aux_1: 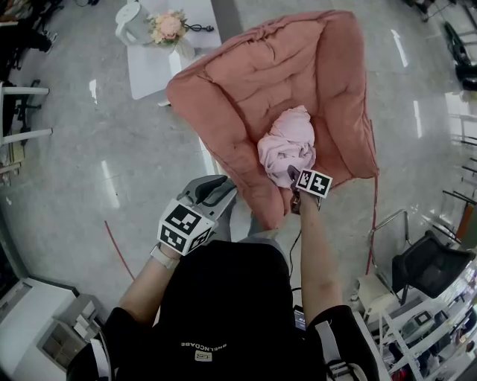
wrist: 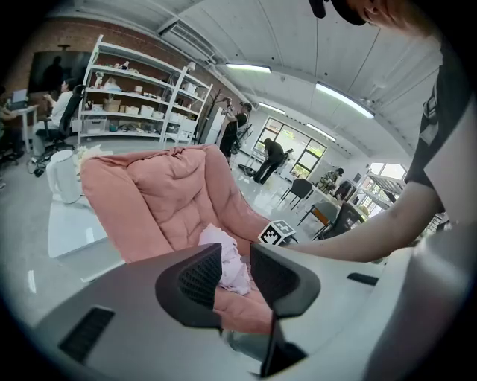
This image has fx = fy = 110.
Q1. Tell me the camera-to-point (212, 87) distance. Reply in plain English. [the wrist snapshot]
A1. 3.36 metres from the camera.

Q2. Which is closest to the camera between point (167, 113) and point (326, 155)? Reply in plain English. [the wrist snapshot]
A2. I'd say point (167, 113).

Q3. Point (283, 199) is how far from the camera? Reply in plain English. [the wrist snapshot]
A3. Somewhere near 3.15 metres.

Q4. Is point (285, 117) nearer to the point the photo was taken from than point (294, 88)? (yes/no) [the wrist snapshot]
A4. No

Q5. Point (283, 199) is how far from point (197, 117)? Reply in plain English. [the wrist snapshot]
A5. Just about 3.86 metres.

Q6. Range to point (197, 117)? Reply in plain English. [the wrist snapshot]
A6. Close to 3.33 metres.

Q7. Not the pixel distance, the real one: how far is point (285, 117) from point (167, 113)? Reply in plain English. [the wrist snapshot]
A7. It's about 5.23 metres.

